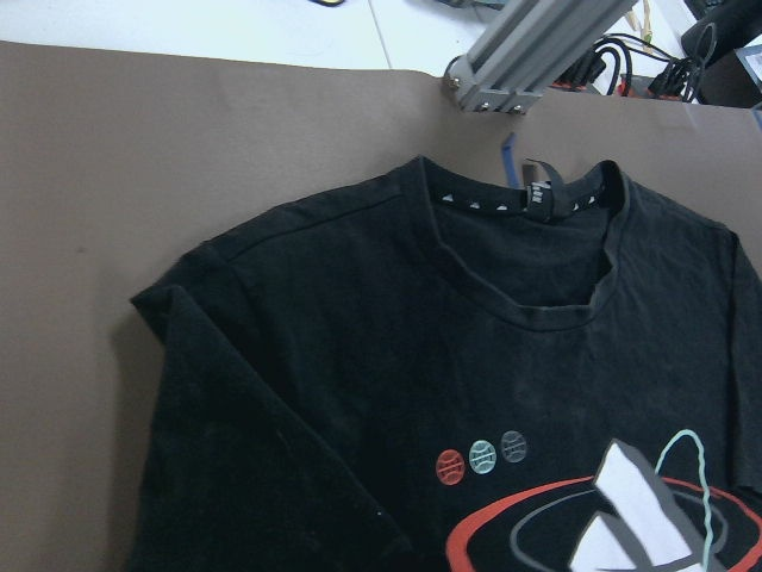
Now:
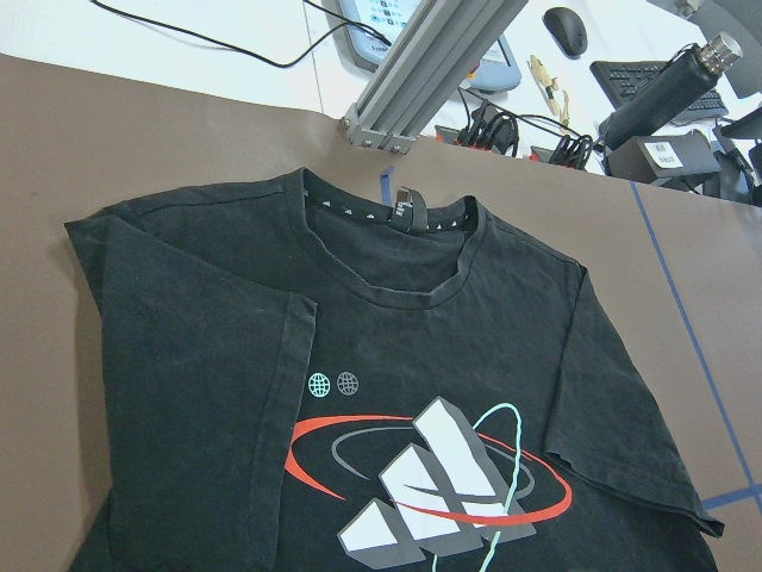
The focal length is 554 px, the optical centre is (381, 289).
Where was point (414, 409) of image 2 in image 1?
[592, 463]
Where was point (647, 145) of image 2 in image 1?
[748, 59]
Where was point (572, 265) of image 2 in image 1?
[721, 232]
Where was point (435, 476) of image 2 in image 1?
[628, 549]
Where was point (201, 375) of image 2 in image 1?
[349, 478]
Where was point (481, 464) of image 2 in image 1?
[672, 518]
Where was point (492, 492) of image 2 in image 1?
[688, 552]
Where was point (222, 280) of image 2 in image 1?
[347, 335]
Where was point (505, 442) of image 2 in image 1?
[691, 482]
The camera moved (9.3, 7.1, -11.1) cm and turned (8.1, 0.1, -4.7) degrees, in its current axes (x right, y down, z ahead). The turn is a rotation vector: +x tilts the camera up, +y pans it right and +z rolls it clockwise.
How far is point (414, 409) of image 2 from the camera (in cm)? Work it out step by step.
Same point in image 1: (592, 463)
Lens distortion: small
Corrected for the turn = (592, 463) rotated by (-8.1, -0.1, 4.7) degrees = (584, 572)
Parallax in x = 584 − 414 = 170 px
Pixels from centre = 584 − 381 = 203 px
Depth = (focal length × move right − pixels from centre × move ahead) ÷ parallax = (554 × 9.3 − 203 × (-11.1)) ÷ 170 = (5152.2 − (-2253.3)) ÷ 170 = 7405.5 ÷ 170 = 43.6 cm
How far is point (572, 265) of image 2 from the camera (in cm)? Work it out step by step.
Same point in image 1: (721, 232)
Lens distortion: small
Corrected for the turn = (721, 232) rotated by (-8.1, -0.1, 4.7) degrees = (720, 338)
Parallax in x = 720 − 572 = 148 px
Pixels from centre = 720 − 381 = 339 px
Depth = (focal length × move right − pixels from centre × move ahead) ÷ parallax = (554 × 9.3 − 339 × (-11.1)) ÷ 148 = (5152.2 − (-3762.9)) ÷ 148 = 8915.1 ÷ 148 = 60.2 cm
